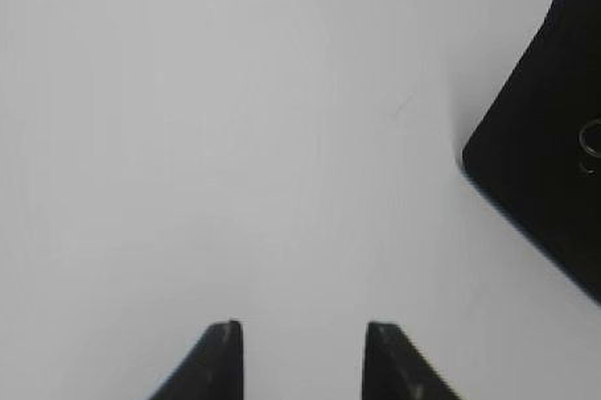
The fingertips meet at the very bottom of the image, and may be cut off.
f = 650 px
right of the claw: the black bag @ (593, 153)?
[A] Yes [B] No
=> A
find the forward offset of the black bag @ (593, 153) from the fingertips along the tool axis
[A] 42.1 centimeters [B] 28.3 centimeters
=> B
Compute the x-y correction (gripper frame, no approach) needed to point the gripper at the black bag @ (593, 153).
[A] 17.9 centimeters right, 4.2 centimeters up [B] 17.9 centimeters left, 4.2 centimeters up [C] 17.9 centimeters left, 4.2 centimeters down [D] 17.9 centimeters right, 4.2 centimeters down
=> D
